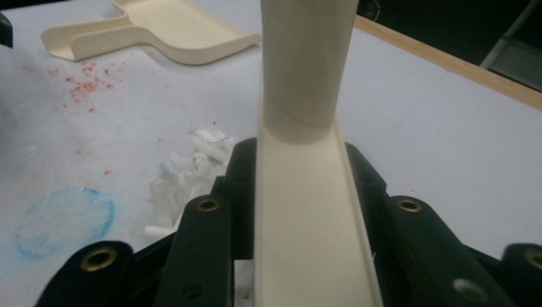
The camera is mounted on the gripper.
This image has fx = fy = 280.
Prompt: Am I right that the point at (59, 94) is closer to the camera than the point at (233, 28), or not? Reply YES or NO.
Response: YES.

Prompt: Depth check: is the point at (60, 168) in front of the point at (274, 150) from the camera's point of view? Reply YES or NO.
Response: NO.

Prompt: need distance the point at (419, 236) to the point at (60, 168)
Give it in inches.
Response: About 8.2 inches.

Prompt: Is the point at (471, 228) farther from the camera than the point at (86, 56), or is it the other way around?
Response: The point at (86, 56).

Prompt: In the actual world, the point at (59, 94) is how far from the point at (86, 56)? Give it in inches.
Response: About 2.2 inches.

